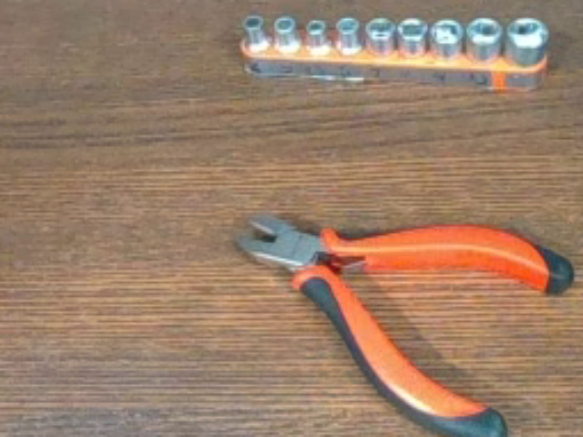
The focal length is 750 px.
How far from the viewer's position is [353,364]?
0.766ft

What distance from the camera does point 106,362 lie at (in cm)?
24.8

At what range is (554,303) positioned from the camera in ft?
0.764

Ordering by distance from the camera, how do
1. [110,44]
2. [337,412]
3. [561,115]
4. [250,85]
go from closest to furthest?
[337,412], [561,115], [250,85], [110,44]

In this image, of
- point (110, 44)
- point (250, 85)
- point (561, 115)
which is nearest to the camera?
point (561, 115)

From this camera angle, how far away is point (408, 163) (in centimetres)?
27.3

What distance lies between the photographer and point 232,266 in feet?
0.858

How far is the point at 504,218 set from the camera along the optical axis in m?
0.254

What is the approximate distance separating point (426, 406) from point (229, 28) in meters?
0.192

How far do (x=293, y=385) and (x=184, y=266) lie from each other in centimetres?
6.1

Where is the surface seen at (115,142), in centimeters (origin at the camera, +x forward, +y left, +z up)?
(30.2, 6.8, 2.9)

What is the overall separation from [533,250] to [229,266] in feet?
0.339

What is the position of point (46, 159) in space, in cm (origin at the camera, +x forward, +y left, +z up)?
(30.2, 9.4, 2.3)

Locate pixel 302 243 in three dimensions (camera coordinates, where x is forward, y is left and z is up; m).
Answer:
(0.249, -0.004, -0.008)

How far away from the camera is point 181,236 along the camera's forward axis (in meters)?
0.272

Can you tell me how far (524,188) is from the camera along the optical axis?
0.259 meters

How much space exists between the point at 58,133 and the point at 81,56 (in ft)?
0.141

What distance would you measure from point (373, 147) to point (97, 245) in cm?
10.7

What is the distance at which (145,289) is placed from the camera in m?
0.262

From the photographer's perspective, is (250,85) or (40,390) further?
(250,85)

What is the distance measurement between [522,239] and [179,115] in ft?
0.481

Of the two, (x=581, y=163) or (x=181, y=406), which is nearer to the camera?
(x=181, y=406)

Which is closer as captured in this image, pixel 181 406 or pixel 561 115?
pixel 181 406
